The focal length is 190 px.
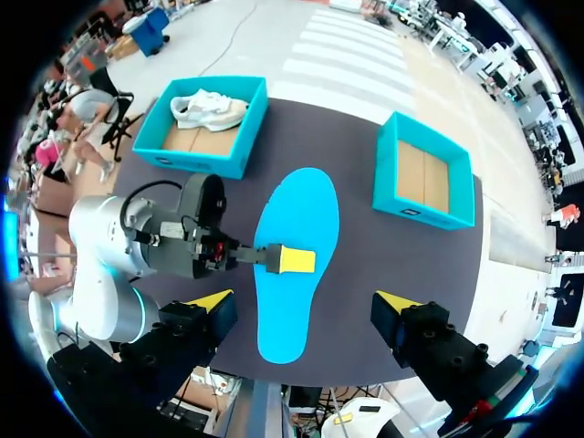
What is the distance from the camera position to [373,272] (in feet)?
1.83

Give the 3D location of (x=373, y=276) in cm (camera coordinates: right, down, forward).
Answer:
(21.4, 16.0, 55.7)

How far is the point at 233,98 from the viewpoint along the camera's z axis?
0.51 meters

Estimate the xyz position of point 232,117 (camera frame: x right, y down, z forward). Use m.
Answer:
(-0.224, -0.331, 0.496)

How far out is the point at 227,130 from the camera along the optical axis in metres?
0.55

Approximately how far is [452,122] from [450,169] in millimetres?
884

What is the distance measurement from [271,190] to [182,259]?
42.0cm

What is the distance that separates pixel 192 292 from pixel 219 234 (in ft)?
1.54

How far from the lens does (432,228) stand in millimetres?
596

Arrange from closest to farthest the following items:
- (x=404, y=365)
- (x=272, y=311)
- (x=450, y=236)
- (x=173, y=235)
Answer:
(x=404, y=365) → (x=173, y=235) → (x=272, y=311) → (x=450, y=236)

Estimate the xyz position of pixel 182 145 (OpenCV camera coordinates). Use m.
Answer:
(-0.425, -0.273, 0.526)

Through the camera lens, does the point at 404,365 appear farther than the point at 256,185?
No

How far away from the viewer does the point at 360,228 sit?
0.57m

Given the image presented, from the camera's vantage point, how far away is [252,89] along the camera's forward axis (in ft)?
1.58

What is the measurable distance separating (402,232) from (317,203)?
48.2cm

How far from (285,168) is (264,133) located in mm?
145

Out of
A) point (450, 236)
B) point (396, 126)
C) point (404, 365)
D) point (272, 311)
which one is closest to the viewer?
point (404, 365)

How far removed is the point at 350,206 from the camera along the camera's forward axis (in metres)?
0.57

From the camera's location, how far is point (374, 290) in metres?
0.55

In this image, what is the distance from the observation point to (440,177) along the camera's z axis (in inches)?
24.45

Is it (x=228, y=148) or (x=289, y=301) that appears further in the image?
(x=228, y=148)

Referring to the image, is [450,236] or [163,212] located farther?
[450,236]

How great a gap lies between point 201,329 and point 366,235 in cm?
55.3
